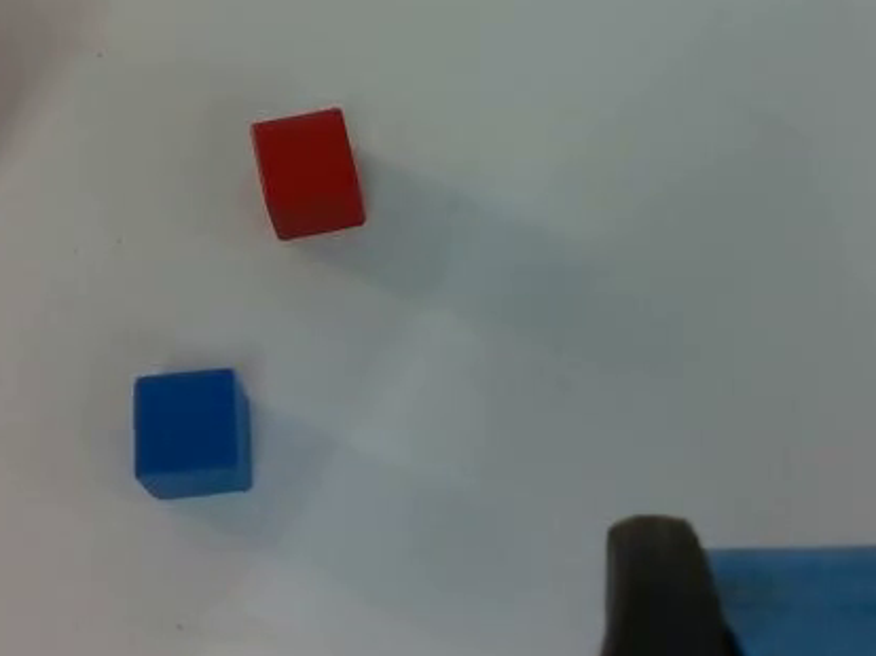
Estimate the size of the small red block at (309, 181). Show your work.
True size ≈ 3.7 cm
Edge pixels: (296, 116), (320, 230)
Size in the image = √((320 - 296)² + (230 - 116)²) = 116 px
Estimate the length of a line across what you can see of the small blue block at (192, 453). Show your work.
True size ≈ 3.7 cm
Edge pixels: (189, 374), (194, 497)
Size in the image = √((194 - 189)² + (497 - 374)²) = 123 px
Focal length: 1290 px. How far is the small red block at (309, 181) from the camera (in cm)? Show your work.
Distance from the camera = focal length × true size / size in the image = 1290 × 3.7 / 116 = 41.1 cm
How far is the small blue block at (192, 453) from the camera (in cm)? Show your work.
Distance from the camera = focal length × true size / size in the image = 1290 × 3.7 / 123 = 38.8 cm
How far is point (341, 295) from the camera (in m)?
0.41
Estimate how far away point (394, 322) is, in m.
0.41
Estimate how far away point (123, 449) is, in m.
0.39
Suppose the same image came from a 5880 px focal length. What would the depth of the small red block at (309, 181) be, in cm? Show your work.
Distance from the camera = focal length × true size / size in the image = 5880 × 3.7 / 116 = 187.6 cm
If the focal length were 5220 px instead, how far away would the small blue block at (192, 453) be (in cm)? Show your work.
Distance from the camera = focal length × true size / size in the image = 5220 × 3.7 / 123 = 157.0 cm
